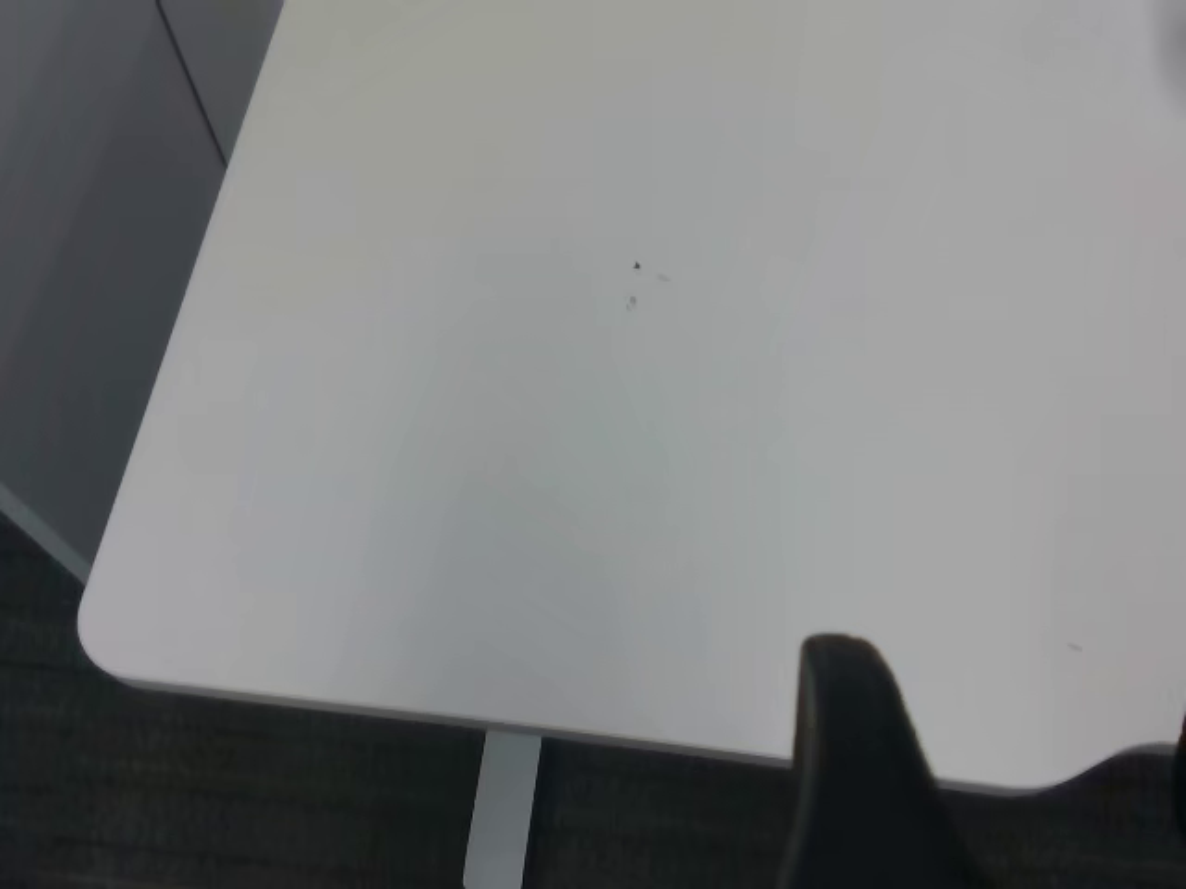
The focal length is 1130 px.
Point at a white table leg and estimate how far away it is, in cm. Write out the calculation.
Position in the image: (495, 815)
Opposite edges: (472, 808), (531, 816)
Size in the image = sqrt((531 - 472)**2 + (816 - 808)**2) = 60 px
True size ~ 7.1 cm
Distance from the camera = focal length * true size / size in the image = 1130 * 7.1 / 60 = 133.7 cm
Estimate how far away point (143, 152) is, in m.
0.998
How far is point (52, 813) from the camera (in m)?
1.373
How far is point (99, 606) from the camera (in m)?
0.500
